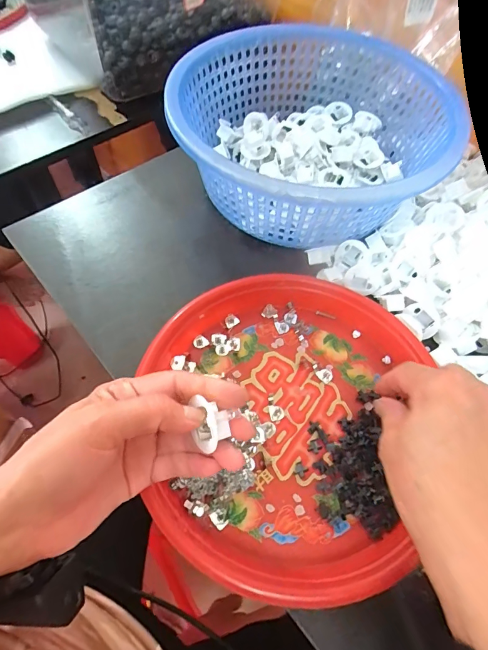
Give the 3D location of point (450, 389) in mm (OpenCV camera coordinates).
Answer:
(110, 34, 204)

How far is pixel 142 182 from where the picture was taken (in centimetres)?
44.6

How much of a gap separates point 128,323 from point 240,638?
37.9cm

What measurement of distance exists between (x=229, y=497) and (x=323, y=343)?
0.152m

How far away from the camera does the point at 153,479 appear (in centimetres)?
24.5

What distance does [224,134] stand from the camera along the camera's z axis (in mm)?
443

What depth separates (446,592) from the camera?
0.162 m

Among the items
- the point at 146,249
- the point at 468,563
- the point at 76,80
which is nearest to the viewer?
the point at 468,563

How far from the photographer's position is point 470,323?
33.6cm

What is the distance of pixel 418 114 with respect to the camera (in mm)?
413

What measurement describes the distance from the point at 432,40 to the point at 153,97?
1.095 ft

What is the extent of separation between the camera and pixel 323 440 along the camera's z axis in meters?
0.298

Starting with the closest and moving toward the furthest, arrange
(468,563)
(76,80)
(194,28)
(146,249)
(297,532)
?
(468,563) → (297,532) → (146,249) → (194,28) → (76,80)

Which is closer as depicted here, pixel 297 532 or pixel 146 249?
pixel 297 532

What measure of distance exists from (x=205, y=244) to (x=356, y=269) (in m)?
0.158

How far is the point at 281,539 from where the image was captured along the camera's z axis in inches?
10.44

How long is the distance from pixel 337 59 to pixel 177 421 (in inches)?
18.06

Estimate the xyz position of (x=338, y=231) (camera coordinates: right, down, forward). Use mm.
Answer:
(89, -88, 362)

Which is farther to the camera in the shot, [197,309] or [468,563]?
[197,309]

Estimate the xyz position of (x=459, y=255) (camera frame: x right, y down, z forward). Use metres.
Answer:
(0.193, -0.063, 0.345)

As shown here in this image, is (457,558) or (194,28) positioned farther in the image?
(194,28)

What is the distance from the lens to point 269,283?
348 mm

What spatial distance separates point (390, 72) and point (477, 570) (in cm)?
47.3
